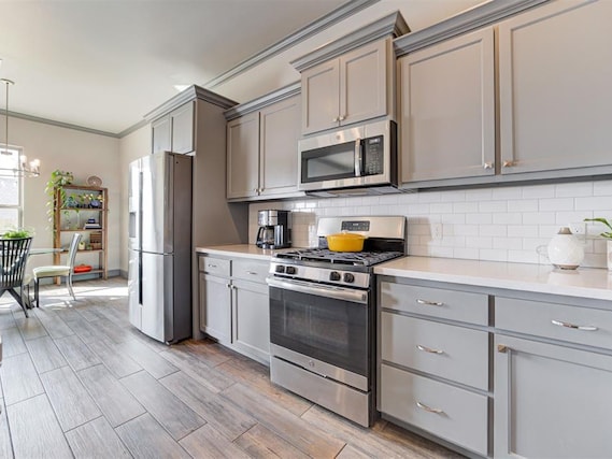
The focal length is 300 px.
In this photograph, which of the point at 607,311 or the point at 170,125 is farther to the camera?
the point at 170,125

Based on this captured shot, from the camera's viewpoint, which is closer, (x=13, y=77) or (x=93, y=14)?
(x=93, y=14)

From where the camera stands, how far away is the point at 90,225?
562 cm

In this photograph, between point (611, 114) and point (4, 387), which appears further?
point (4, 387)

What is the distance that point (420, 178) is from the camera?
1.88 m

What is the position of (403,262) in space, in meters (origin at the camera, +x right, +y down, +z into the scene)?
(0.61, 0.21, 1.83)

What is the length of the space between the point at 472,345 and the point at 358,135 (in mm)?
1408

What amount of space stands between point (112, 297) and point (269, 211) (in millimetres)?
3272

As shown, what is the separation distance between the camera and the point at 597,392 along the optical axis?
1.12 metres

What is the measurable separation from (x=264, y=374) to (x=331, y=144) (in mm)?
1814

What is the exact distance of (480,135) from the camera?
65.6 inches

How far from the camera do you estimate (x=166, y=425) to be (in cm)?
171

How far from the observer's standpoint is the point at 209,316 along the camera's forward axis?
2799 mm

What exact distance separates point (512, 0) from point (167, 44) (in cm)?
303

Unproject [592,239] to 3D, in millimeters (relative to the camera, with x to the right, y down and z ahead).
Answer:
(1568, 52, 1598)

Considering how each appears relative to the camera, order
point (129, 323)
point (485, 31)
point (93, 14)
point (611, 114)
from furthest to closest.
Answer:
point (129, 323) → point (93, 14) → point (485, 31) → point (611, 114)

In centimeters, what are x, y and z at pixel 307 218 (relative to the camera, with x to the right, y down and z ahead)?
(1, -10, 284)

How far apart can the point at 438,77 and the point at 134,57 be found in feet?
10.7

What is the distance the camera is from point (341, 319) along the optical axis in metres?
1.74

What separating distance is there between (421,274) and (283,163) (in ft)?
5.39

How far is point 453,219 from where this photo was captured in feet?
6.67

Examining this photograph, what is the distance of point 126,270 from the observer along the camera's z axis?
5.96 metres

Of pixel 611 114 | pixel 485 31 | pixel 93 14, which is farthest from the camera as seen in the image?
pixel 93 14
